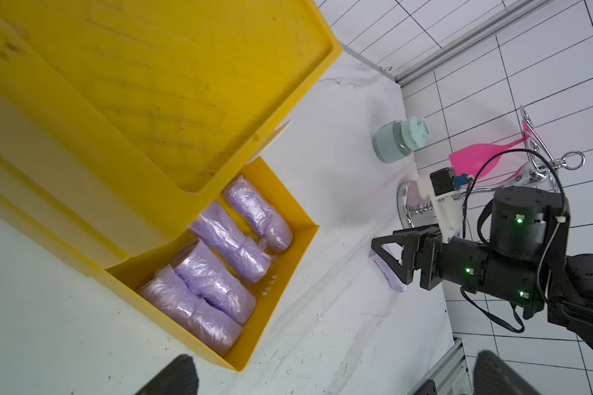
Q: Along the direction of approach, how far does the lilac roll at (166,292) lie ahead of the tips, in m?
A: 0.138m
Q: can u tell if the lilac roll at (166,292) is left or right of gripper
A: left
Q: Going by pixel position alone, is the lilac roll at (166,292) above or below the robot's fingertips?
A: above
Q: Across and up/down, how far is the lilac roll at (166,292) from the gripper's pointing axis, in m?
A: 0.149m left and 0.101m down
